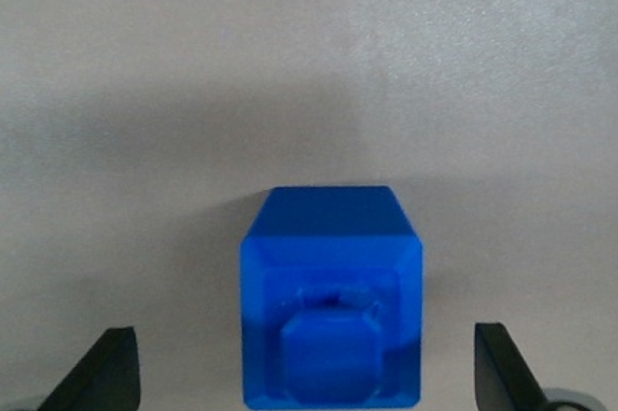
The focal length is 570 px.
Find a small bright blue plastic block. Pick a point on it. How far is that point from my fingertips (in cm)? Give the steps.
Where the fingertips would meet: pixel (311, 321), depth ~ 15.5 cm
Small bright blue plastic block: pixel (332, 254), depth ~ 14.3 cm
Ahead = object depth - fingertip depth = 14.3 - 15.5 = -1.2 cm
Right of the fingertips ~ 0.6 cm
Down from the fingertips ~ -2.1 cm
Total distance = sqrt(ahead**2 + right**2 + down**2) = sqrt((-1.2)**2 + 0.6**2 + (-2.1)**2) = 2.5 cm
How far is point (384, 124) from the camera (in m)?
0.211
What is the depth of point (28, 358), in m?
0.213
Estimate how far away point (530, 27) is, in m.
0.210
